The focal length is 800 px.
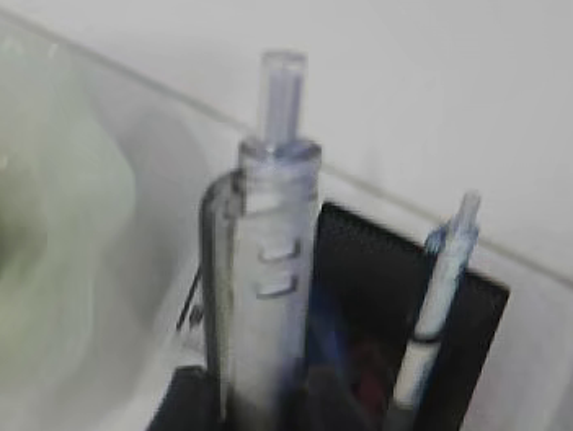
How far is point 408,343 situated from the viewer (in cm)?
29.6

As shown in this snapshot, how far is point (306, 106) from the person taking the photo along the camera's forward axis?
43.5 centimetres

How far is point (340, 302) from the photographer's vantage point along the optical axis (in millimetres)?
329

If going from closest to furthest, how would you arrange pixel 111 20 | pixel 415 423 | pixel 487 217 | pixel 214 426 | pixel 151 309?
pixel 214 426 < pixel 415 423 < pixel 151 309 < pixel 487 217 < pixel 111 20

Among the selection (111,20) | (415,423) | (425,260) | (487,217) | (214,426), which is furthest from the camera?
(111,20)

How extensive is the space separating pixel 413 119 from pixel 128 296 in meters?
0.180

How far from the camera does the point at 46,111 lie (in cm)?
37.5

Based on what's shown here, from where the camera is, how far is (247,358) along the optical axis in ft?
0.347

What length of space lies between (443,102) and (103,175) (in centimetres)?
19.5

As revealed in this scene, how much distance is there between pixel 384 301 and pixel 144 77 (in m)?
0.202

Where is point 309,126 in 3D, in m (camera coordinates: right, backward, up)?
(0.012, -0.429, 0.048)

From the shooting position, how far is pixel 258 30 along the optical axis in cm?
45.3

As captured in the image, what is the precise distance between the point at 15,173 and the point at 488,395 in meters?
0.250

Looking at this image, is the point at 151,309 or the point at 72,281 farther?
the point at 151,309

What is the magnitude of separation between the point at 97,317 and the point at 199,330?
0.049 meters

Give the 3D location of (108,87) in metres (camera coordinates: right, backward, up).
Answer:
(-0.096, -0.428, 0.069)

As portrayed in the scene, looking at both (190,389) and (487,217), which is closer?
(190,389)

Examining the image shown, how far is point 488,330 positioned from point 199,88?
22.1cm

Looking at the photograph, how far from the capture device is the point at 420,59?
1.491 feet

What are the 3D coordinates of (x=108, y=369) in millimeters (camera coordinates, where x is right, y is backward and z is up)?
(-81, -361, -70)

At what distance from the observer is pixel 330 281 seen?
0.320m

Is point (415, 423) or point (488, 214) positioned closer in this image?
point (415, 423)

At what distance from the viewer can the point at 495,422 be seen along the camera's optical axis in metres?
0.368
